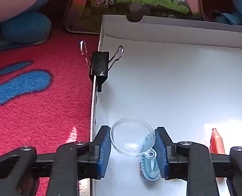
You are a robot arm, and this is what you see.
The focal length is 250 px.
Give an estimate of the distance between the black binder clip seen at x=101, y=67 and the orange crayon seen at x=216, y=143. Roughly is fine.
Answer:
Best guess: 11 centimeters.
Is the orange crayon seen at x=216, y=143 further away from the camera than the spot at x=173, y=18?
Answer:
no
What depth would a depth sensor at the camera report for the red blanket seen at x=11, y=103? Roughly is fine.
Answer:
About 21 centimeters from the camera.
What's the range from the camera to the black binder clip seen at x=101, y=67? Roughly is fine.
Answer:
Its depth is about 20 centimeters.
